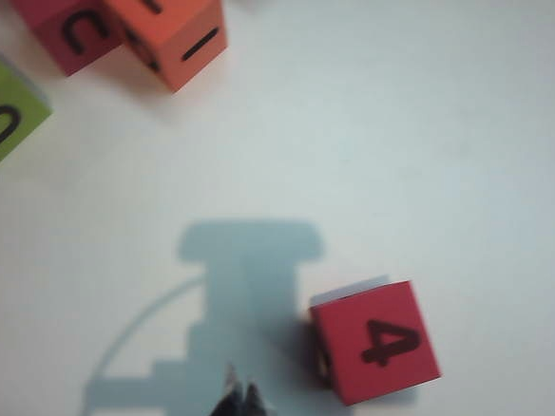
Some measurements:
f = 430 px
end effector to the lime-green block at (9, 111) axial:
19.0 cm
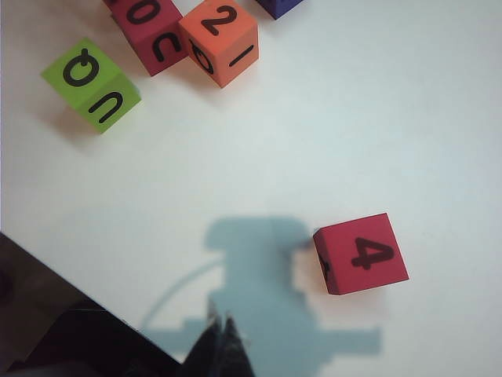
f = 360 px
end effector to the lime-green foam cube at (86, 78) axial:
24.2 cm
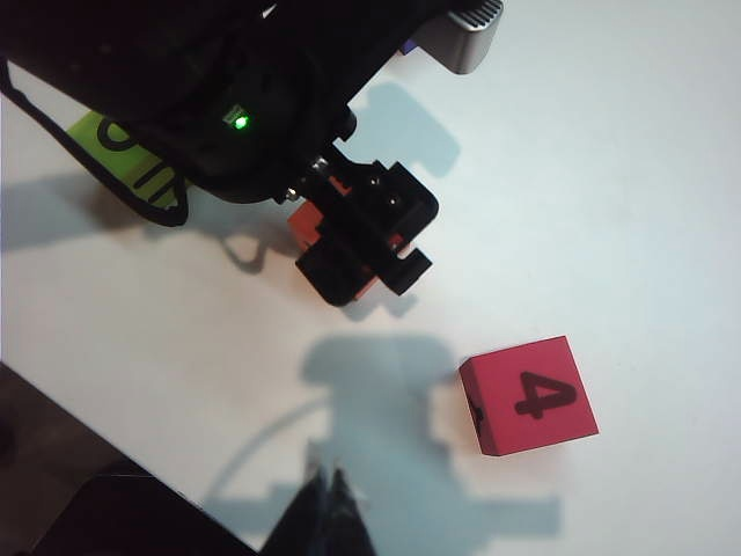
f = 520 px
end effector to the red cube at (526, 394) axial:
13.3 cm
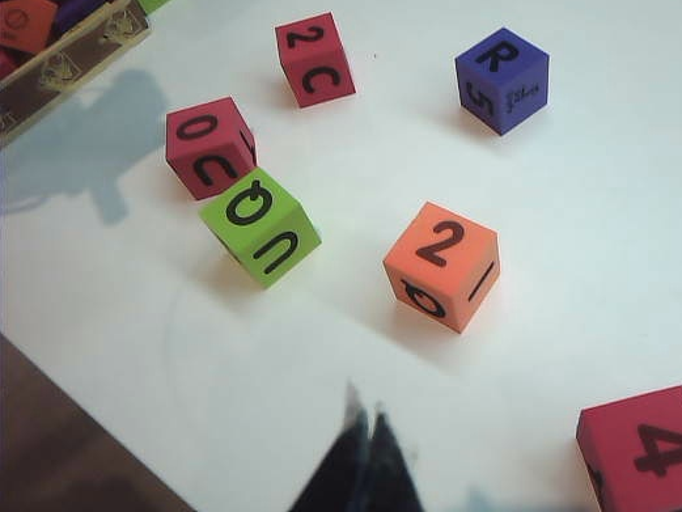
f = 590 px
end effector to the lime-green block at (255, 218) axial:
25.9 cm
